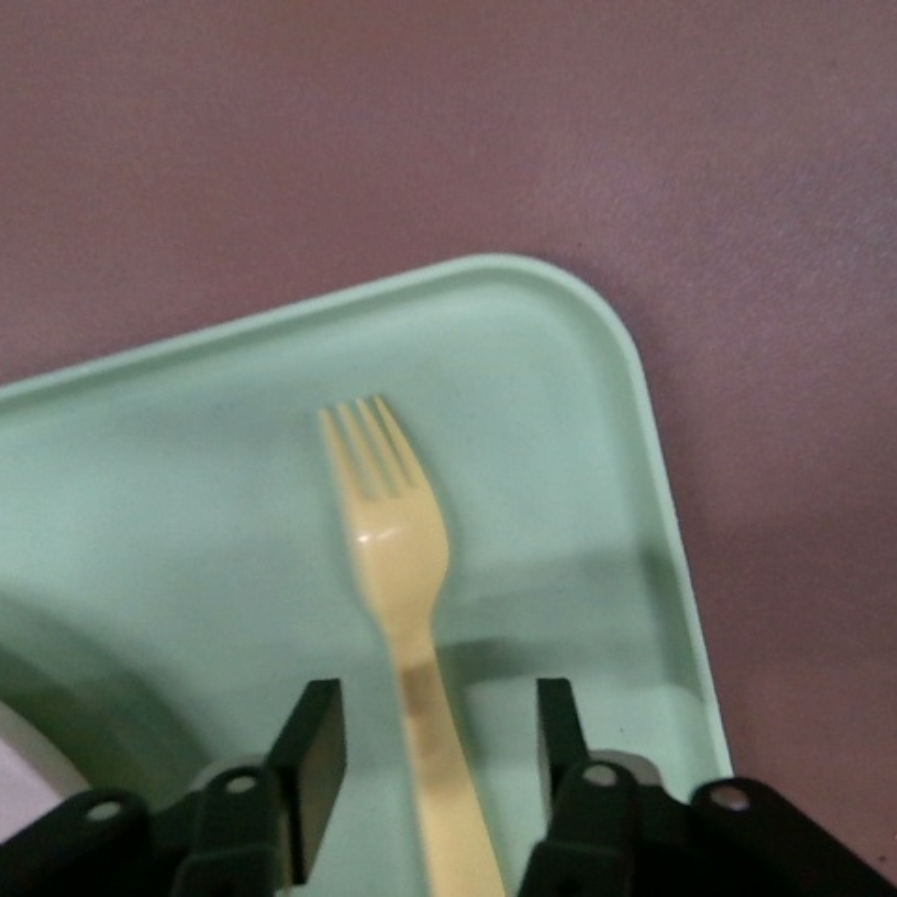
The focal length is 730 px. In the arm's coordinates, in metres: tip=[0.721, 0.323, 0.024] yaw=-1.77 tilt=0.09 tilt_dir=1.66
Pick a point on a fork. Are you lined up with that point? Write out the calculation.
Fork: at (397, 617)
Spot straight below the gripper: (447, 684)
Error right in the image: about -0.011 m
Error up in the image: about 0.020 m
Image right, in the arm's axes = (cos(yaw), sin(yaw)) = (cos(-1.77), sin(-1.77)) = (-0.198, -0.980)
Image up, in the arm's axes = (-sin(yaw), cos(yaw)) = (0.980, -0.198)
Move = error right * image right + error up * image up = -0.011 * (-0.198, -0.980) + 0.020 * (0.980, -0.198) = (0.022, 0.007) m
Target = tip + move = (0.721, 0.323) + (0.022, 0.007) = (0.743, 0.330) m
Length of the move = sqrt(0.022^2 + 0.007^2) = 0.023 m
Lined up (within 0.02 m)? 0.023 >= 0.02, so no
